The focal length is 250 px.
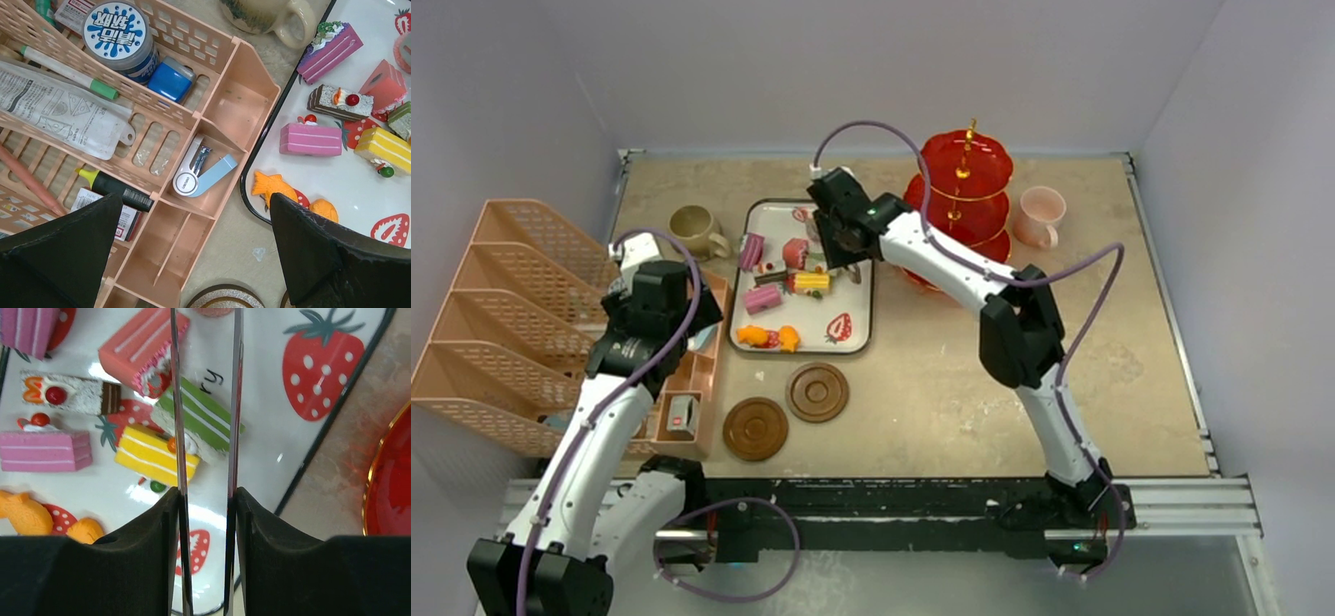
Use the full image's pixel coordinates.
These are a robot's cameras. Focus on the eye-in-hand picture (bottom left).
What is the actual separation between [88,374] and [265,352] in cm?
15.1

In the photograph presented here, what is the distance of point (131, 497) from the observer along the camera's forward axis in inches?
9.52

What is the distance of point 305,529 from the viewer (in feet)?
0.800

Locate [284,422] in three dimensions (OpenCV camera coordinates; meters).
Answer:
(0.064, -0.036, 0.215)

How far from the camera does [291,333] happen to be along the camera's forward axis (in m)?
0.198

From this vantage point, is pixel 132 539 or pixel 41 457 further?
pixel 41 457

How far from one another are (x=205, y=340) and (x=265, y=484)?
0.436ft

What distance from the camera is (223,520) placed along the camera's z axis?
24.2 cm

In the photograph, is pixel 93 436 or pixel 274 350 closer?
pixel 274 350

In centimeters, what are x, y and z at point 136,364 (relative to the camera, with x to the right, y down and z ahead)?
(-5.0, -6.9, 17.0)

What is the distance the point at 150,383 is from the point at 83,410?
0.056 m

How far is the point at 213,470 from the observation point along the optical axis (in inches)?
9.07

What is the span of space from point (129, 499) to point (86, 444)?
6.4 centimetres

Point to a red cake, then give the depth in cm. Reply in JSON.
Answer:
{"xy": [142, 348], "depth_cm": 17.4}

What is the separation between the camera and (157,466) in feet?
0.669

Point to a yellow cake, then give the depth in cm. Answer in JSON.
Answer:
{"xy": [148, 454], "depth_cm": 20.2}

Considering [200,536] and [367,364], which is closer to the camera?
[367,364]

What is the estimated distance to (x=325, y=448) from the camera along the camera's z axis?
8.80 inches

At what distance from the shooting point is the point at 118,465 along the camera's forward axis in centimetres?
23.5

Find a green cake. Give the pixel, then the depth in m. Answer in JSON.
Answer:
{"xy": [202, 424], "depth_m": 0.185}
